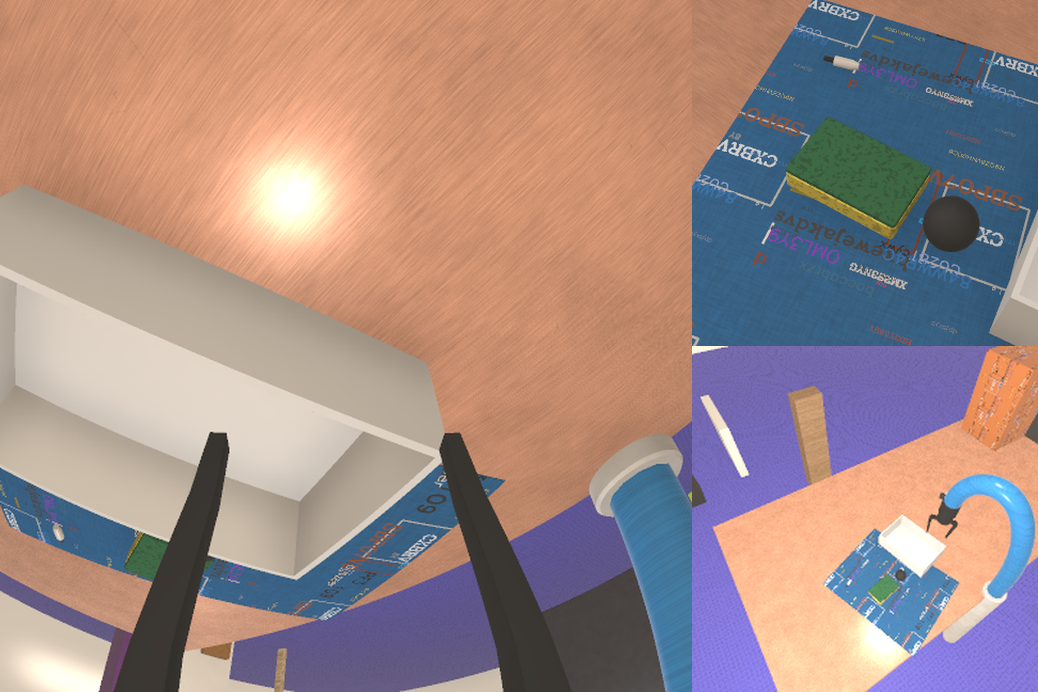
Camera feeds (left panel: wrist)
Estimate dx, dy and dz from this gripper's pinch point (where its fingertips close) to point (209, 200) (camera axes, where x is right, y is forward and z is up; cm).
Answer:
(-5.7, 3.3, 9.9)

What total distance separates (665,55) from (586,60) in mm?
51

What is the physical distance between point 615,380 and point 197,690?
7.659 feet

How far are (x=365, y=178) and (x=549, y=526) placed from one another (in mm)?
1853

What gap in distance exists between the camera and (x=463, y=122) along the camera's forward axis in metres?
0.16

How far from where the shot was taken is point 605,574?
6.746ft

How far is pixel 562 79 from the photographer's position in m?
0.15

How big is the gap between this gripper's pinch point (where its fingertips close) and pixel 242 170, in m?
0.12

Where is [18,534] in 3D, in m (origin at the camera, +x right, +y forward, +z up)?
(-0.407, 0.388, -0.241)

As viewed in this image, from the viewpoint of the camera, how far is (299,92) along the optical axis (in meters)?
0.15

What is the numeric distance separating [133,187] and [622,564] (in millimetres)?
2917

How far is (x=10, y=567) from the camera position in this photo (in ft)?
1.56

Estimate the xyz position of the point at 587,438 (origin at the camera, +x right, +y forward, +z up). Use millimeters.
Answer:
(180, 278, -67)

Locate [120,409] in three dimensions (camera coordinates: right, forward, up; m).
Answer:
(-0.145, 0.247, -0.041)

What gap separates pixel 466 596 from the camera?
2.01m

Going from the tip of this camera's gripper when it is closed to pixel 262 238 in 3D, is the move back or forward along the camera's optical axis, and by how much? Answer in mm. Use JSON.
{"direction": "forward", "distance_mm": 45}

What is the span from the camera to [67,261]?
141 mm

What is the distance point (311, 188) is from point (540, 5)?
0.13 meters

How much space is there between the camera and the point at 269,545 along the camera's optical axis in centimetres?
26.2

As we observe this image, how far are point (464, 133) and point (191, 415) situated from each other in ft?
0.71

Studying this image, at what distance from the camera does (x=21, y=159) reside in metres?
0.15
